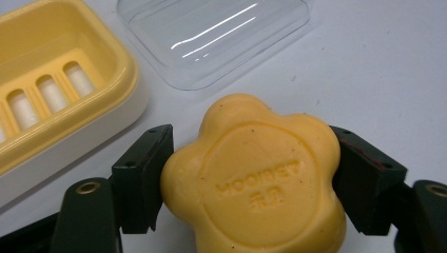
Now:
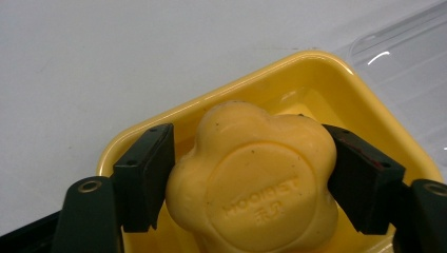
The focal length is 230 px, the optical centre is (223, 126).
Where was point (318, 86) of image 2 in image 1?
[79, 28]
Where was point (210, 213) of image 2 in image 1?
moved
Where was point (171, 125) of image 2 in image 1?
on the gripper
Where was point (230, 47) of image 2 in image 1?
hidden
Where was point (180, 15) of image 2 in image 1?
out of view
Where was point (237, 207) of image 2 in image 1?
moved
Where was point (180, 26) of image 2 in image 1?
out of view
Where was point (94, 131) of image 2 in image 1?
out of view
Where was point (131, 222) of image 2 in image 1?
on the gripper
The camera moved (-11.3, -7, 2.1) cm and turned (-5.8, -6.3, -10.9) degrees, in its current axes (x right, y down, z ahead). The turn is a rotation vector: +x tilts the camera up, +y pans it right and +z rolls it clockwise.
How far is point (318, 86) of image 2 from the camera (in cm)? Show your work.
In image 1: (79, 28)
Lens distortion: small
With the camera's turn undone = (79, 28) rotated by (5.8, 6.3, 10.9) degrees = (128, -18)
Shift in x = 128 - 318 = -190 px
Pixels from centre = 128 - 223 = -95 px
Depth = (focal length · move right - pixels from centre · move ahead) / shift = (230 · (-11.3) - (-95) · 2.1) / (-190) = (-2599 - (-199.5)) / (-190) = -2399.5 / (-190) = 12.6 cm
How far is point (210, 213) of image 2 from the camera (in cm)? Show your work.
In image 1: it moved, so can't triangulate
Depth by eye ≈ 7.0 cm
